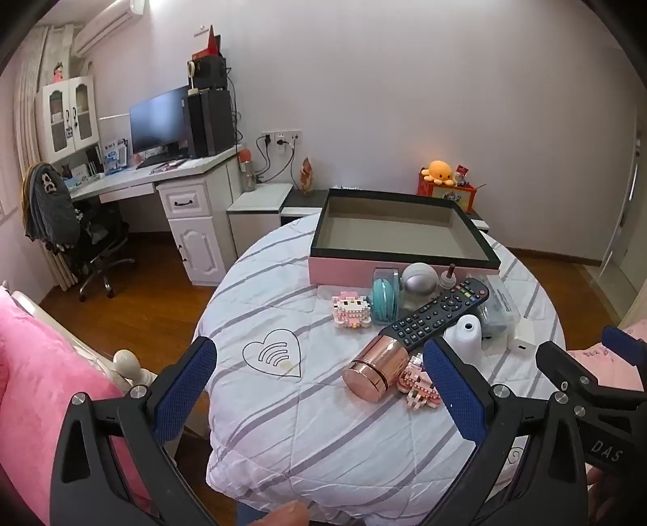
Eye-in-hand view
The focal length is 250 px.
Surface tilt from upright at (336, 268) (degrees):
3°
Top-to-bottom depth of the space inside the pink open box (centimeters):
5 cm
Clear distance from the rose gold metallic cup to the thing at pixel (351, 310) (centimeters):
4 cm
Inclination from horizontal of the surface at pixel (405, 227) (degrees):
1°
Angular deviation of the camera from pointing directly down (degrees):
54°
